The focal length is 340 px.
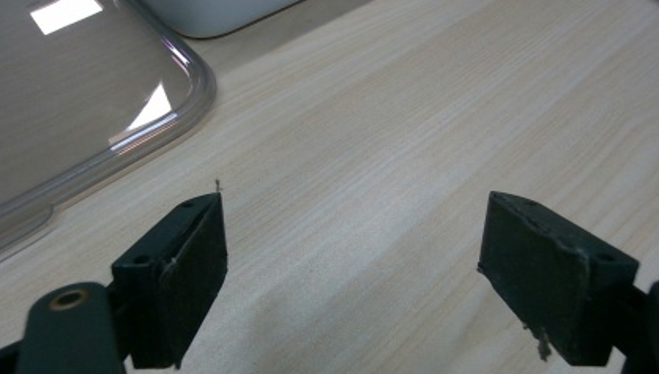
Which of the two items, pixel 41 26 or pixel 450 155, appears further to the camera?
pixel 41 26

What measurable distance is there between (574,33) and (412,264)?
207 mm

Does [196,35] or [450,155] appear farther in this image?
[196,35]

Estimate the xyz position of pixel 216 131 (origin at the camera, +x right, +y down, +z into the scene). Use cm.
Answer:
(-5.7, -2.8, 17.2)

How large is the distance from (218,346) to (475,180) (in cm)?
12.8

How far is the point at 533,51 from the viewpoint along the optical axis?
0.215m

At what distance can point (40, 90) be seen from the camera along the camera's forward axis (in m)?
0.185

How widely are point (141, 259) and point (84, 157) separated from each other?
0.129 meters

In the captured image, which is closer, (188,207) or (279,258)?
(188,207)

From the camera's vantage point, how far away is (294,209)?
148 millimetres

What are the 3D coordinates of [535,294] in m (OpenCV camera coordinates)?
(0.046, 0.024, 0.076)

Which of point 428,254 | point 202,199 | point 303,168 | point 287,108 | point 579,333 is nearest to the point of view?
point 579,333

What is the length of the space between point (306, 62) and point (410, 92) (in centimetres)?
6.4

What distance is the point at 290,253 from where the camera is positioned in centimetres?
13.7

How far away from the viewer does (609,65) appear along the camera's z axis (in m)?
0.208

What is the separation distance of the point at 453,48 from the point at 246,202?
16.2 centimetres

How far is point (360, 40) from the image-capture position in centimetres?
21.7

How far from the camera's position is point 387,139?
0.171 metres

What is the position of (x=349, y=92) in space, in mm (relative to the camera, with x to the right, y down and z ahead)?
(11, -53, 190)

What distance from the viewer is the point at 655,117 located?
184 mm

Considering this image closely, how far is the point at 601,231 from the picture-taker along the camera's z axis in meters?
0.145

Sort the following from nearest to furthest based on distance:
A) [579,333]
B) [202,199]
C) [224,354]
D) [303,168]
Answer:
[579,333] → [202,199] → [224,354] → [303,168]

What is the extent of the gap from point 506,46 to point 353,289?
188mm
